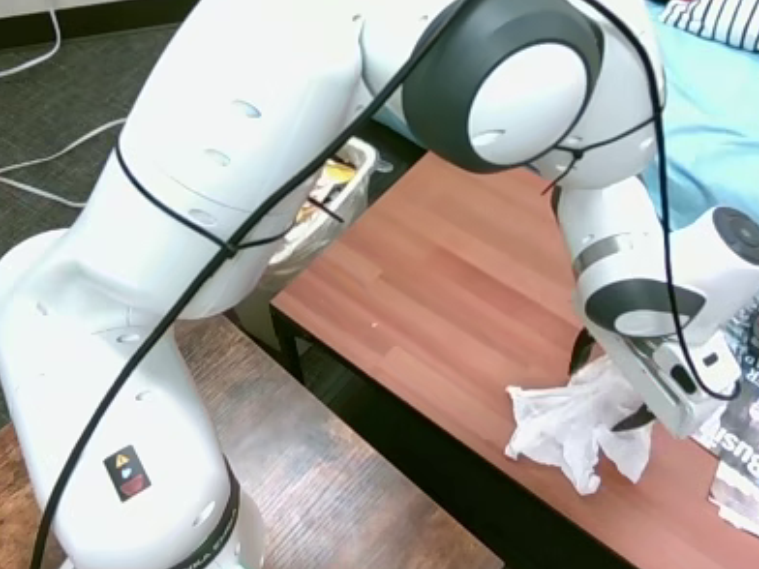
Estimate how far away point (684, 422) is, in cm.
79.5
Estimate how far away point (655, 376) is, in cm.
82.0
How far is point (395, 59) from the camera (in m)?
0.39
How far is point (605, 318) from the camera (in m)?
0.70
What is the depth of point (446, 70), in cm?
35.9
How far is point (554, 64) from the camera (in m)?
0.36
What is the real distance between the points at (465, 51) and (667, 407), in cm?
61.4
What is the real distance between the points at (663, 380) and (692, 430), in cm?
5.6
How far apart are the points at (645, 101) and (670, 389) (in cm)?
44.6
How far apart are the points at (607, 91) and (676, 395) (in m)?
0.47
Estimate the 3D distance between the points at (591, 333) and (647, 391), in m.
0.10
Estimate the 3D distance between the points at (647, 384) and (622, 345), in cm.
4.8
